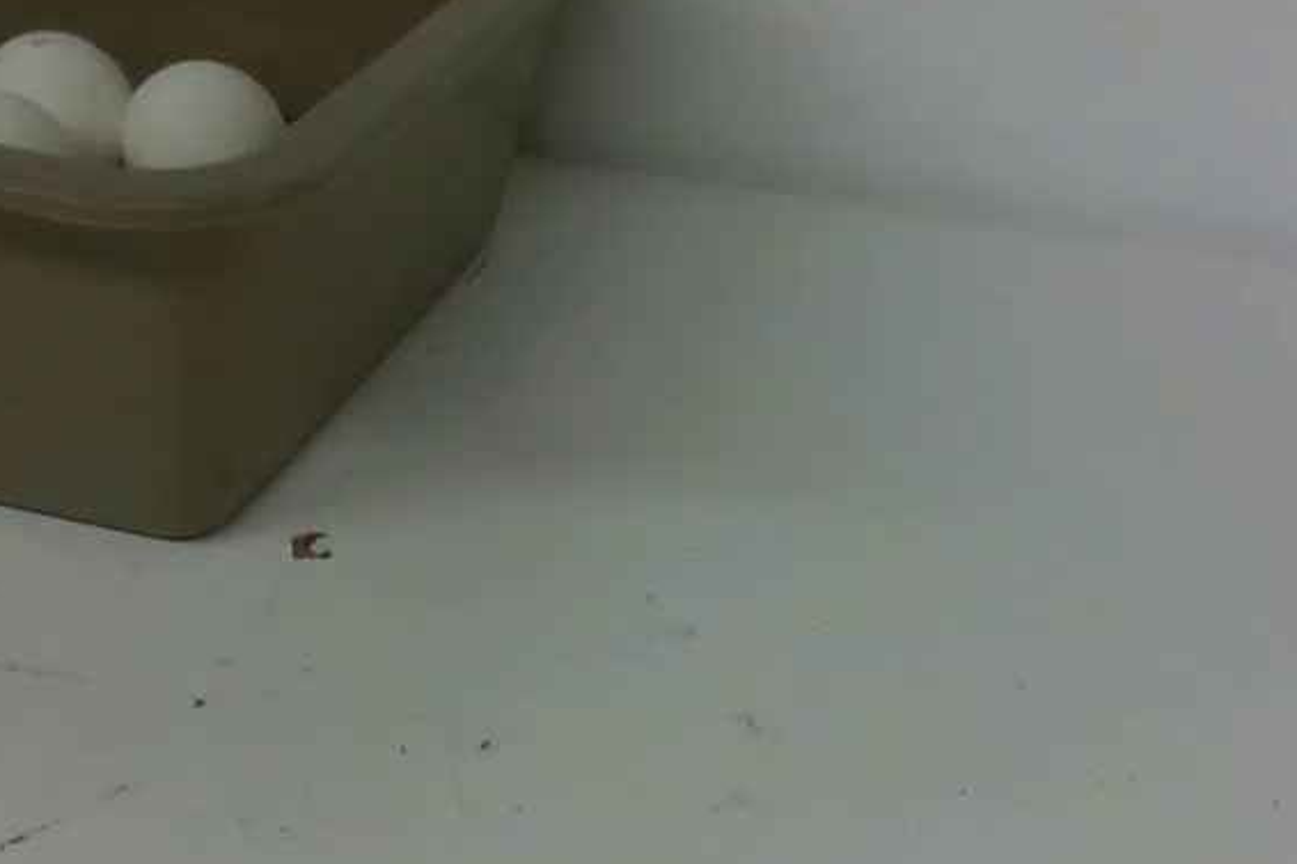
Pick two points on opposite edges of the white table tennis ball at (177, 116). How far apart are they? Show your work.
True size ≈ 3.7 cm
Edges: (125, 125), (274, 100)
Size in the image = √((274 - 125)² + (125 - 100)²) = 151 px
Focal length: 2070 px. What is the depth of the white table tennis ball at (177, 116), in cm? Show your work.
Depth = focal length · true size / size in the image = 2070 · 3.7 / 151 = 50.7 cm
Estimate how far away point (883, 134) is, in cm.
58.5
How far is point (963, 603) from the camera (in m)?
0.431
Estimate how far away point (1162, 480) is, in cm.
47.7
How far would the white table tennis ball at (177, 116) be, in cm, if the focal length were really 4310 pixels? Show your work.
Depth = focal length · true size / size in the image = 4310 · 3.7 / 151 = 105.6 cm
